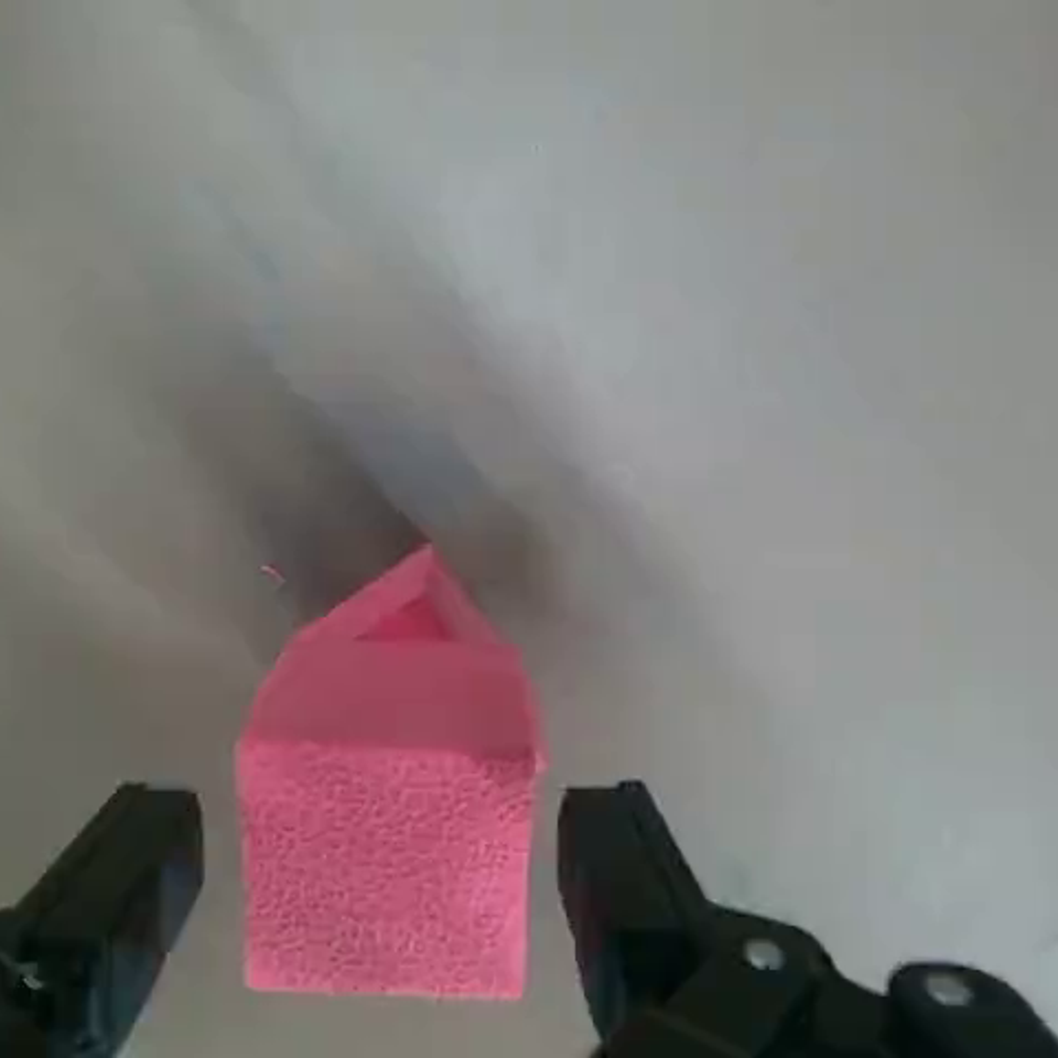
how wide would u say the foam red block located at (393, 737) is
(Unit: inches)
about 2.3 inches
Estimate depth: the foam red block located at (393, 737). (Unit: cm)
about 17.4 centimeters
